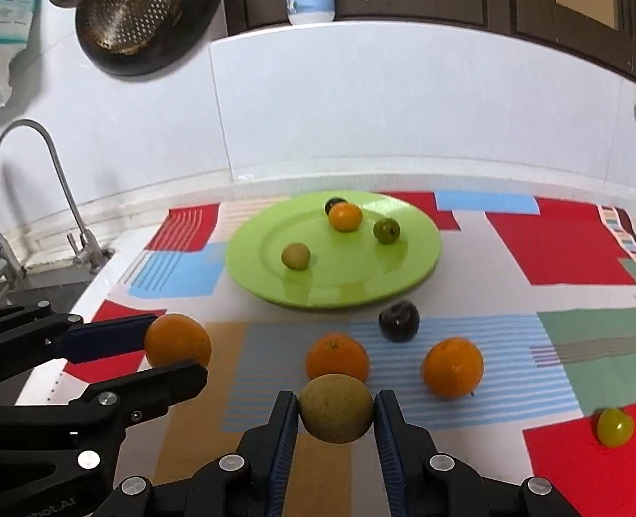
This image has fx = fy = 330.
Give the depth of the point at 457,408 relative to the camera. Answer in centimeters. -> 18.4
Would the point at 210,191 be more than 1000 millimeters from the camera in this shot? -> No.
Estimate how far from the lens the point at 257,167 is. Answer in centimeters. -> 44.3
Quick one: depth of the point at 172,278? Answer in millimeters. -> 342
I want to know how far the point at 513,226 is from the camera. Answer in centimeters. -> 36.6
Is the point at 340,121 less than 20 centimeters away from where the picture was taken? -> No.
